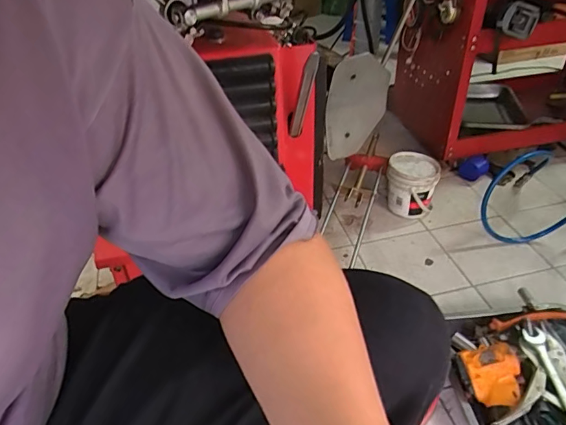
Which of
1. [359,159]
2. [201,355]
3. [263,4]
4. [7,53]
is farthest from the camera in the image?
[359,159]

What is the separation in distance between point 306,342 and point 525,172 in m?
1.21

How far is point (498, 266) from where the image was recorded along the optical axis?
1054 mm

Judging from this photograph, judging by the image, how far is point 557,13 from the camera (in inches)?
43.19

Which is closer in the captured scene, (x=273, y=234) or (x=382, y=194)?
(x=273, y=234)

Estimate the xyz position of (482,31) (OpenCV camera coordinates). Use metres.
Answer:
(0.457, -0.415, 1.067)

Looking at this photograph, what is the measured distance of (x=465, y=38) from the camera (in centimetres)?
111.6

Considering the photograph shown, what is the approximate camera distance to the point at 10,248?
0.663 feet

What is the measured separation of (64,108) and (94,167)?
0.04 m

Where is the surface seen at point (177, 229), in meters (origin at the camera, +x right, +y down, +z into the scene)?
(-0.060, 0.010, 0.264)

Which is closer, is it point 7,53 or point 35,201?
point 7,53

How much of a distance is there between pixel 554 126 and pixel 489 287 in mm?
653

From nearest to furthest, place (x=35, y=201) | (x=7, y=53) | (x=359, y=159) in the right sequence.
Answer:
(x=7, y=53) → (x=35, y=201) → (x=359, y=159)

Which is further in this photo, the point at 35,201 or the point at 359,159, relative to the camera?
the point at 359,159

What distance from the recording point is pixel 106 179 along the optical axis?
23.5cm

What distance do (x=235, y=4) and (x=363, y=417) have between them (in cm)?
55.8

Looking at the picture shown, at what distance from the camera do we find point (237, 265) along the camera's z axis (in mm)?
285

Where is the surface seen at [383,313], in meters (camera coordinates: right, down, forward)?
(0.076, 0.077, 0.354)

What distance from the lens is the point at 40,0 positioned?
6.98 inches

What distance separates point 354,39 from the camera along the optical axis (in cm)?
145.1

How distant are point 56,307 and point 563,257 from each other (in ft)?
3.68

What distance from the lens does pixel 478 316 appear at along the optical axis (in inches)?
34.77

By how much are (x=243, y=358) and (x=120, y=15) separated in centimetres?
20.3
